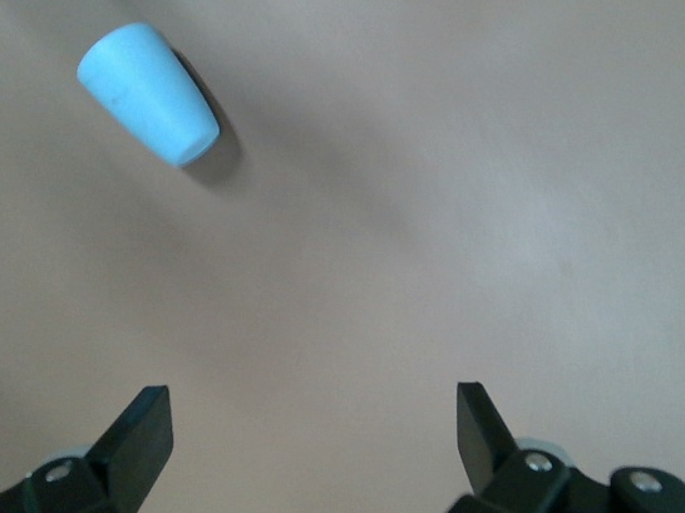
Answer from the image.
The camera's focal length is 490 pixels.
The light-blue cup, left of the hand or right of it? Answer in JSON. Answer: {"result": "left"}
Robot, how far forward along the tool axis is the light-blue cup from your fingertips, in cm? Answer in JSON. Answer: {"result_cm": 24.0}
